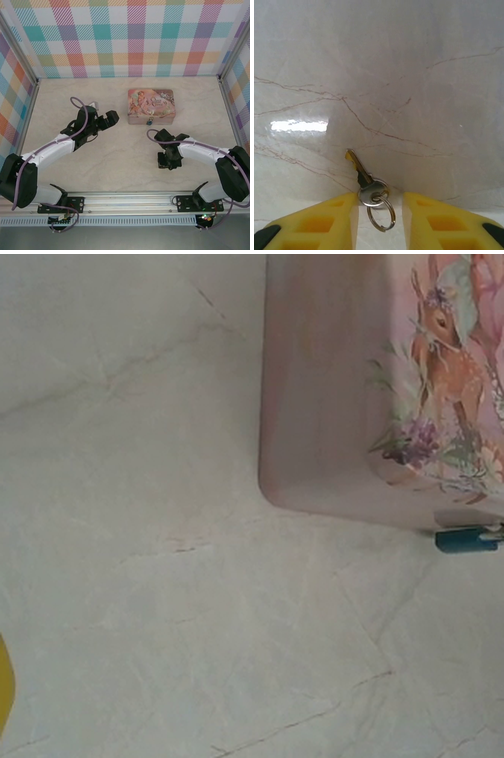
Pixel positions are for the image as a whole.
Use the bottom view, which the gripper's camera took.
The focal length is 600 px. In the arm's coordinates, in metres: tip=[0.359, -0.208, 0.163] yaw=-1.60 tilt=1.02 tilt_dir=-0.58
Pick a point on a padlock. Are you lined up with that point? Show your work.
Padlock: pixel (472, 537)
Going straight down, the gripper lands at: (23, 662)
Gap right in the picture ≈ 0.201 m
Gap up in the picture ≈ 0.060 m
Picture right, in the arm's axes = (cos(yaw), sin(yaw)) = (cos(-1.60), sin(-1.60)) = (-0.029, -1.000)
Picture up, in the arm's axes = (-sin(yaw), cos(yaw)) = (1.000, -0.029)
Move = gap right · picture right + gap up · picture up = 0.201 · (-0.029, -1.000) + 0.060 · (1.000, -0.029) = (0.054, -0.203) m
Goal = tip + move = (0.359, -0.208) + (0.054, -0.203) = (0.413, -0.411) m
Length of the move = √(0.054² + (-0.203)²) = 0.210 m
Lined up (within 0.02 m)? 0.210 ≥ 0.02, so no
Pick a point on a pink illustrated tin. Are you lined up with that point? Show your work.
Pink illustrated tin: pixel (434, 329)
Going straight down, the gripper lands at: (23, 662)
Gap right in the picture ≈ 0.108 m
Gap up in the picture ≈ 0.122 m
Picture right, in the arm's axes = (cos(yaw), sin(yaw)) = (cos(-1.60), sin(-1.60)) = (-0.029, -1.000)
Picture up, in the arm's axes = (-sin(yaw), cos(yaw)) = (1.000, -0.029)
Move = gap right · picture right + gap up · picture up = 0.108 · (-0.029, -1.000) + 0.122 · (1.000, -0.029) = (0.119, -0.112) m
Goal = tip + move = (0.359, -0.208) + (0.119, -0.112) = (0.478, -0.320) m
Length of the move = √(0.119² + (-0.112)²) = 0.163 m
Lined up (within 0.02 m)? 0.163 ≥ 0.02, so no
